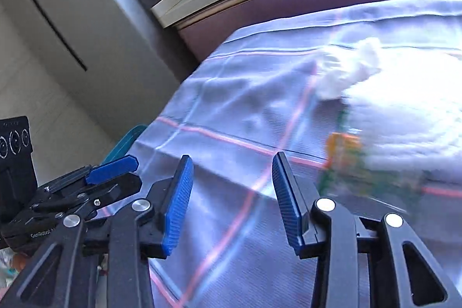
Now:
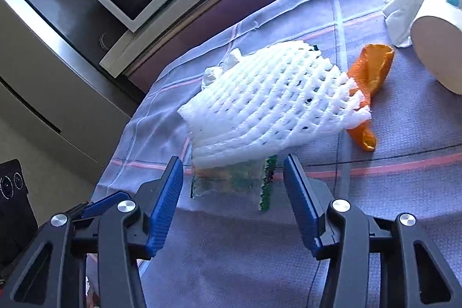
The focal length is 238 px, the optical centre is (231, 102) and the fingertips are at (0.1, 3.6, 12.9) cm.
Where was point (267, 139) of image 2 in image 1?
[459, 152]
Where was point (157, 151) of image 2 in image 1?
[238, 123]
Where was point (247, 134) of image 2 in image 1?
[438, 142]
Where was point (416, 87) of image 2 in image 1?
out of view
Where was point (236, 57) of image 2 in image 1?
[372, 47]
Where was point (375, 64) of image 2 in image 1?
out of view
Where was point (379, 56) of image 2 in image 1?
out of view
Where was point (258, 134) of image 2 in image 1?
[448, 144]
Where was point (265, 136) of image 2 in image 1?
[457, 149]
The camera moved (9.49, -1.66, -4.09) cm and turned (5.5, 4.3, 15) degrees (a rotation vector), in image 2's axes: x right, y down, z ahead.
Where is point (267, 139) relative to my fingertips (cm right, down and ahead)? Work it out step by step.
Match in image 1: (459, 152)
Lens distortion: too large to triangulate
Estimated depth ~ 12.9 cm
Right of the camera = (x - centre x) * depth / focal length = (267 - 231) * 12.9 / 238 = 2.0 cm
Down from the camera = (y - centre y) * depth / focal length = (139 - 102) * 12.9 / 238 = 2.0 cm
Offset = (right, down, depth) - fingertips = (2.0, 2.0, 12.9) - (0.1, 3.6, 12.9) = (1.9, -1.6, 0.0) cm
If I closed now, would that point be between the fingertips? maybe
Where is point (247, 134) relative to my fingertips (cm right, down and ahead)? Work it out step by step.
Match in image 1: (438, 142)
Lens distortion: too large to triangulate
Estimated depth ~ 13.5 cm
Right of the camera = (x - centre x) * depth / focal length = (247 - 231) * 13.5 / 238 = 0.9 cm
Down from the camera = (y - centre y) * depth / focal length = (134 - 102) * 13.5 / 238 = 1.8 cm
Offset = (right, down, depth) - fingertips = (0.9, 1.8, 13.5) - (0.1, 3.6, 12.9) = (0.8, -1.8, 0.6) cm
If I closed now, would that point be between the fingertips? maybe
